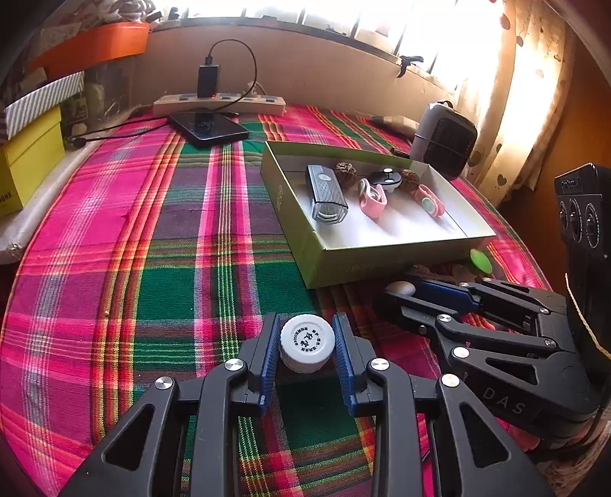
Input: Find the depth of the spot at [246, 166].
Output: About 23.1 centimeters.
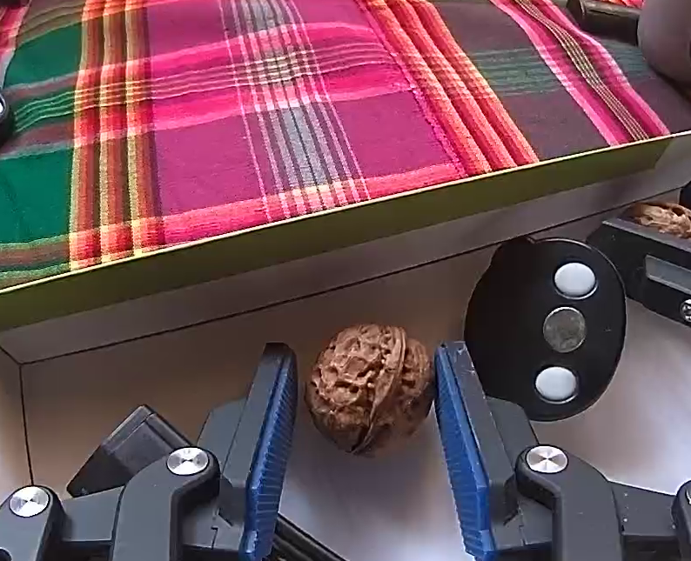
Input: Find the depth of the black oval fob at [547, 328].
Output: About 12.3 centimeters.
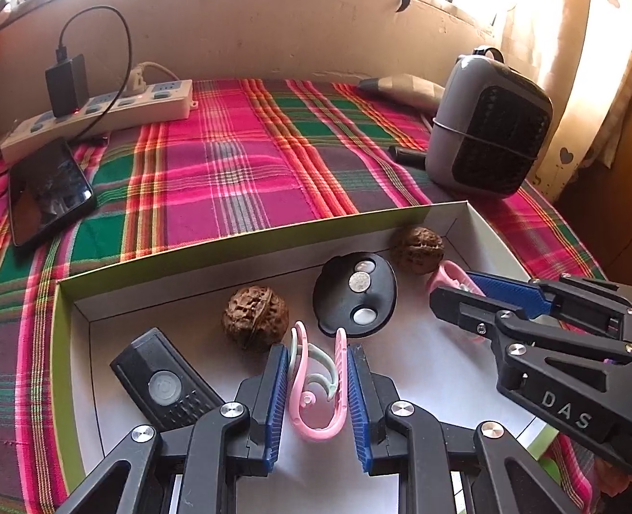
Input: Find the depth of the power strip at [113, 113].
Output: About 23.2 centimeters.
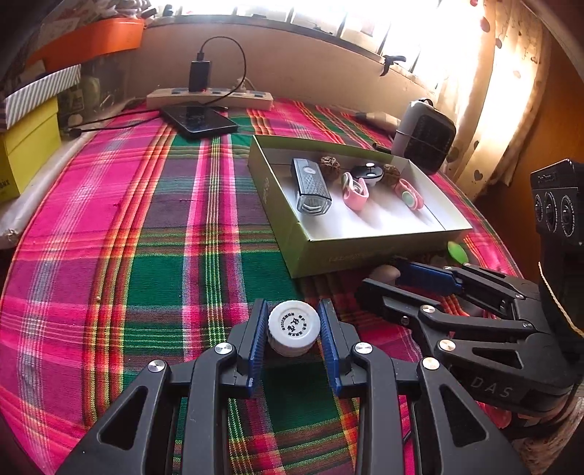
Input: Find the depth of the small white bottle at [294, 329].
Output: About 10.7 centimeters.
